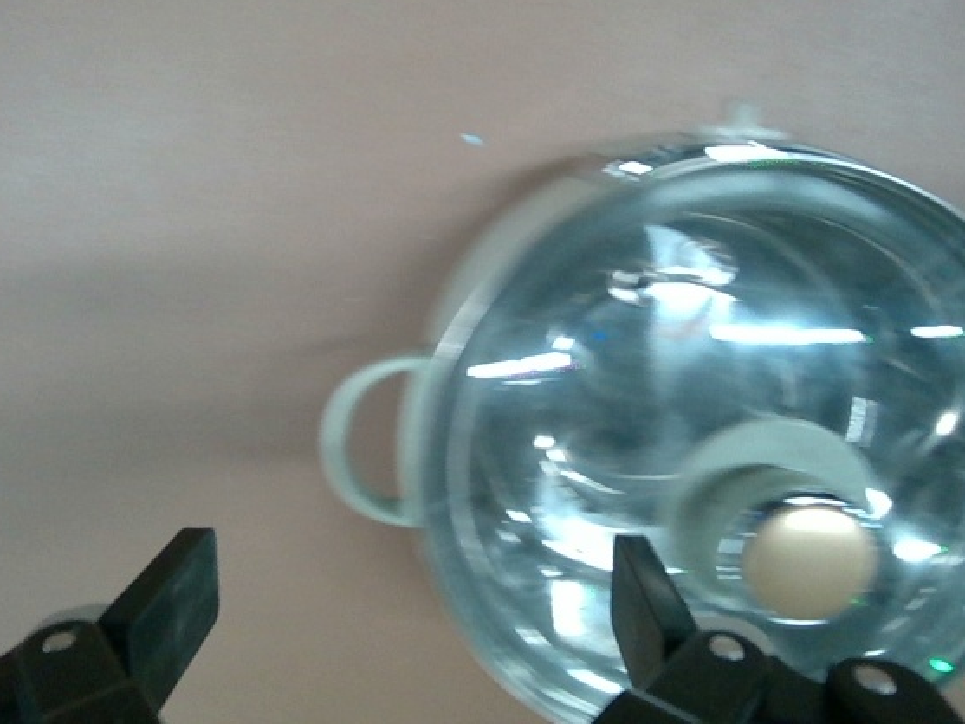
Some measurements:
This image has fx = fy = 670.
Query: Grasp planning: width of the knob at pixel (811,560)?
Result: 36 millimeters.
